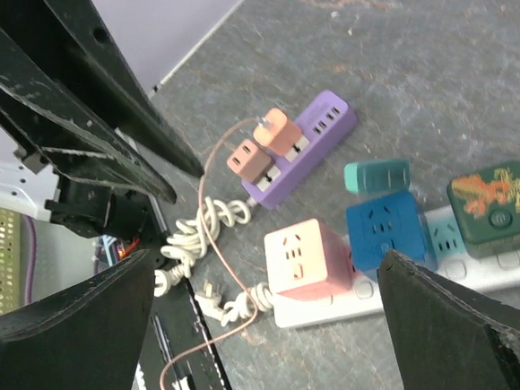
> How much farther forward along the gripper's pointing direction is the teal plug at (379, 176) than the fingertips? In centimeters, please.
about 14.7 centimeters
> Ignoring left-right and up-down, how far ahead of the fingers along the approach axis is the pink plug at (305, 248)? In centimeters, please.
about 11.7 centimeters
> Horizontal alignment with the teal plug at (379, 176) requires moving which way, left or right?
right
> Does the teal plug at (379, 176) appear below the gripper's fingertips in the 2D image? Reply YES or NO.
NO
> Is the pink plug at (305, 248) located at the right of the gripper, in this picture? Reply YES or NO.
YES
